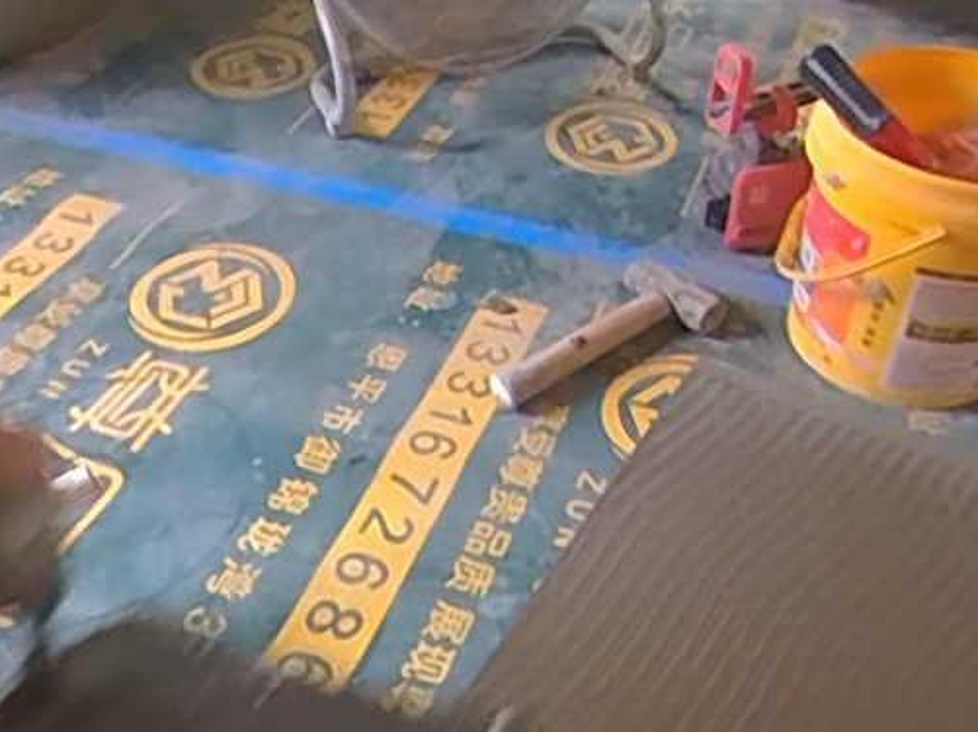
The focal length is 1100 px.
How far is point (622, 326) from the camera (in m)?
1.034
